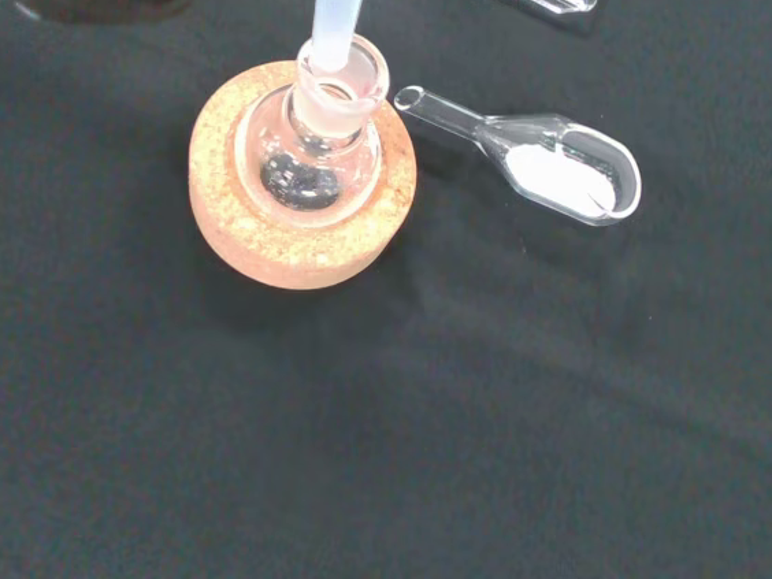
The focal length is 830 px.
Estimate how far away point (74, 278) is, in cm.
28.6
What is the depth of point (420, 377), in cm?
31.0
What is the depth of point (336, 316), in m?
0.31
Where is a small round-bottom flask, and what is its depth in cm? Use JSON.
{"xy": [307, 140], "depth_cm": 25.8}
